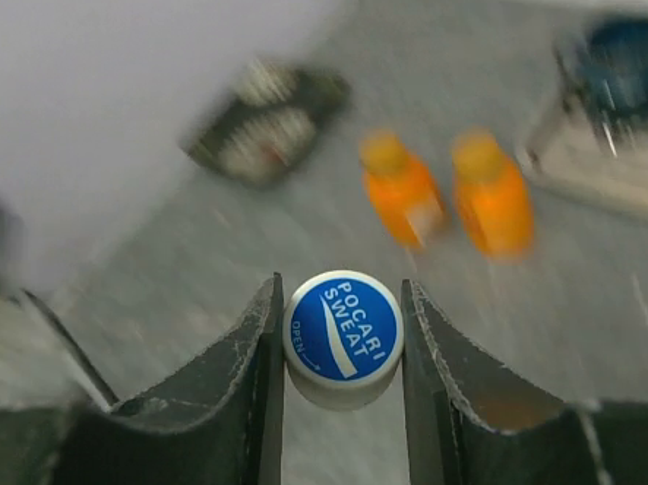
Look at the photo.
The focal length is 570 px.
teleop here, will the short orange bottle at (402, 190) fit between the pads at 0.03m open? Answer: no
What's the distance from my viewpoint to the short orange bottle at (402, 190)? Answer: 0.517m
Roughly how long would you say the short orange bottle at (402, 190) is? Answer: 0.116m
